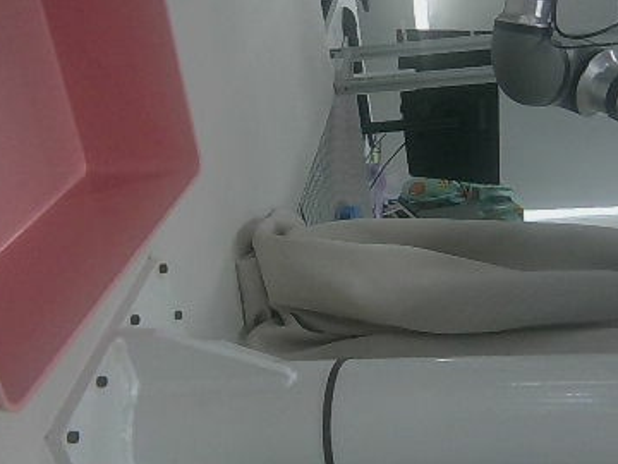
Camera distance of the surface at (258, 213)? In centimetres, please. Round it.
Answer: 118
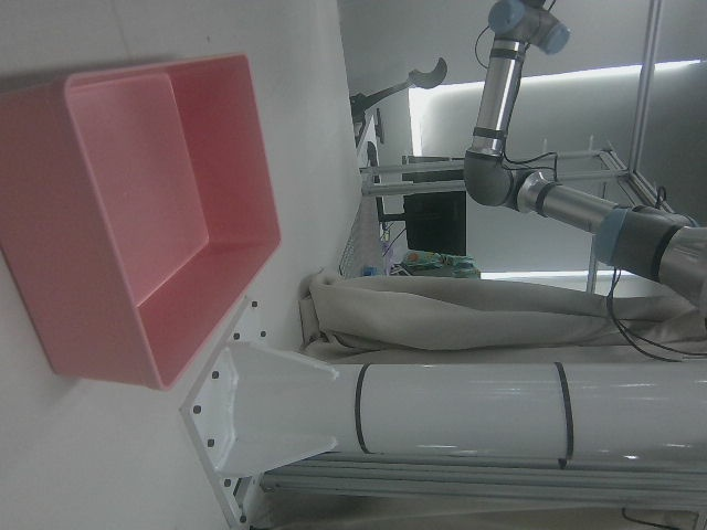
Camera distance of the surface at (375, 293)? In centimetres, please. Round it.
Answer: 105
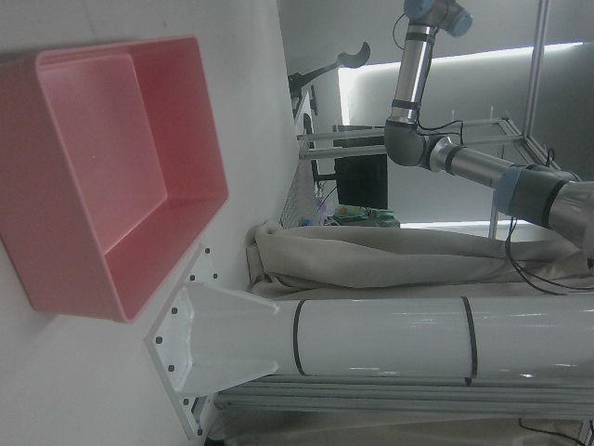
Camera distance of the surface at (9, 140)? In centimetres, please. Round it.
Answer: 33
